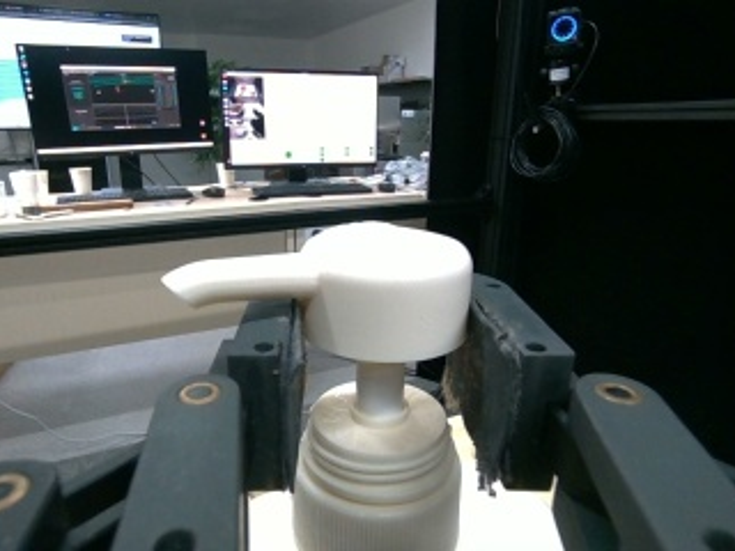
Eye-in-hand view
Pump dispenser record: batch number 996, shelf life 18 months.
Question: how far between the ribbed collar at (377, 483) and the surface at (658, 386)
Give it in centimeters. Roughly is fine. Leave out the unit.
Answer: 137

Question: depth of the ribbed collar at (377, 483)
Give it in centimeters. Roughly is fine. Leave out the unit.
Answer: 9

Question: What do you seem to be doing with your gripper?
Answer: Gripping a white pump dispenser top

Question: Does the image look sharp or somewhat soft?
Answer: Somewhat soft and grainy

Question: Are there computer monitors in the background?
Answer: Yes, there are monitors on the desk in the background.

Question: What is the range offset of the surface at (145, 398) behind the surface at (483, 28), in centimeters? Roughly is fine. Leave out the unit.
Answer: 60

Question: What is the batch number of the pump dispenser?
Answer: 996

